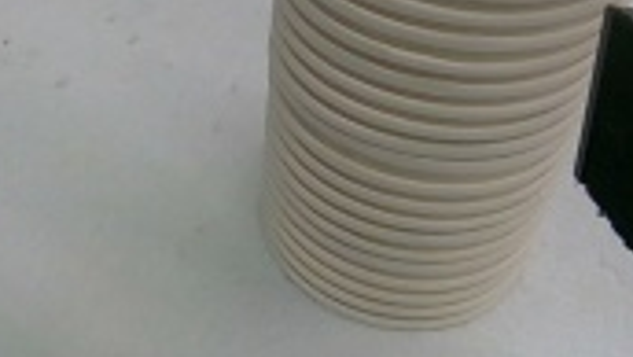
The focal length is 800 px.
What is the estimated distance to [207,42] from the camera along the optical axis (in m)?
0.276

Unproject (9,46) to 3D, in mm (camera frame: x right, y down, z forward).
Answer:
(-106, -45, 264)

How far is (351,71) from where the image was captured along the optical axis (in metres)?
0.157

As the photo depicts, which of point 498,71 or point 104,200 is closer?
point 498,71

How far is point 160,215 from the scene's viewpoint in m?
0.221

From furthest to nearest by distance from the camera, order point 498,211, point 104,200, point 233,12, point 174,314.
point 233,12, point 104,200, point 174,314, point 498,211

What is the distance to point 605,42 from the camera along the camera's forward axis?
110mm

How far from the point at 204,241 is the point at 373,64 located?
0.086 metres

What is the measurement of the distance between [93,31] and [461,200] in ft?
0.520

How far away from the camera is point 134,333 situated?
0.642 feet

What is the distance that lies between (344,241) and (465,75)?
2.22 inches

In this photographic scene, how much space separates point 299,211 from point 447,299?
4.0cm

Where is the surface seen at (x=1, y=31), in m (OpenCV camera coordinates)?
(-0.111, -0.052, 0.269)

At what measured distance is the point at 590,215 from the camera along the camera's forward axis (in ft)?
0.783

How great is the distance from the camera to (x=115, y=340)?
19.3 centimetres

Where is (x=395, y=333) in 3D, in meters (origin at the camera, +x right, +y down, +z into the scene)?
(0.019, 0.037, 0.205)

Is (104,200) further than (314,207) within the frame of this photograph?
Yes

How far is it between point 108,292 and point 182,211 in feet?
0.106

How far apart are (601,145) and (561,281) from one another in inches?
4.55

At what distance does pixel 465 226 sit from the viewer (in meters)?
0.179

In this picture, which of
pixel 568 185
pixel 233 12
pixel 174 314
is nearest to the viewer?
pixel 174 314

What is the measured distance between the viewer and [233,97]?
258 mm

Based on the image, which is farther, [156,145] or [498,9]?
[156,145]
